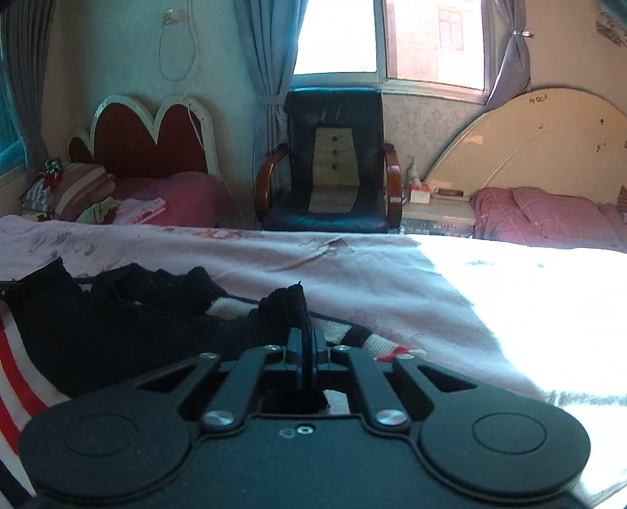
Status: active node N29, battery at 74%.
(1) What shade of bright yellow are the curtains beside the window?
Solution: They're grey-blue, not yellow
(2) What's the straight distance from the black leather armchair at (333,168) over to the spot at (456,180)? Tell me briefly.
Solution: Best guess: 0.64 m.
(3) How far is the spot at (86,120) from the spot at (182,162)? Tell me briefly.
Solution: That's roughly 1.05 m.
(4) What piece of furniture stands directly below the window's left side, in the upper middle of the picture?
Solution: Chair
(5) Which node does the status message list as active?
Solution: The active node is N29.
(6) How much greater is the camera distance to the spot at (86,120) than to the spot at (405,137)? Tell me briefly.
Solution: Something like 0.21 m.
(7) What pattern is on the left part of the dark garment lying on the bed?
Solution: Red, white and black stripes
